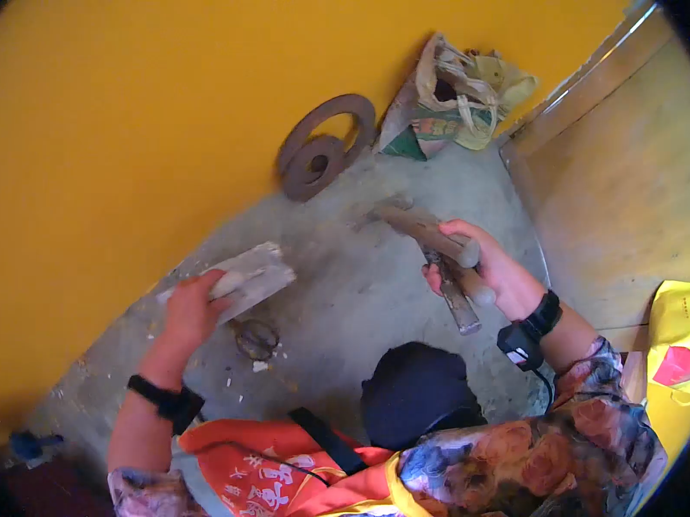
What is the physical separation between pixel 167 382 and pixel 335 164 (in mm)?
576

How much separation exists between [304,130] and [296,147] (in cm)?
3.7

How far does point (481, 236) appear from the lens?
29.1 cm

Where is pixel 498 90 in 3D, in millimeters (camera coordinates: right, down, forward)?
(437, -461, 536)

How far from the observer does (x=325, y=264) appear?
64.7 cm

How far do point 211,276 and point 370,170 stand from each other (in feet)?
1.717

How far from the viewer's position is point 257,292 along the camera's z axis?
42.1 cm

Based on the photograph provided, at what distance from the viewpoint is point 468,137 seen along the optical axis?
738 millimetres

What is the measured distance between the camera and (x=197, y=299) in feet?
0.982

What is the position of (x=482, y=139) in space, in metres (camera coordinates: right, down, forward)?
(0.462, -0.388, 0.730)

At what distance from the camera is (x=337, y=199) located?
67.9 cm

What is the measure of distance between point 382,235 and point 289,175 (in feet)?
0.970

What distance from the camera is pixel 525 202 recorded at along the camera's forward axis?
30.70 inches

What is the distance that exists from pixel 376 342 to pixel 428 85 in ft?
1.910

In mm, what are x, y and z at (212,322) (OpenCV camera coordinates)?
(-180, 90, 326)

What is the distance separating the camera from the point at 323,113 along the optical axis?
462mm

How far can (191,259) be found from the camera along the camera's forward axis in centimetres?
56.7
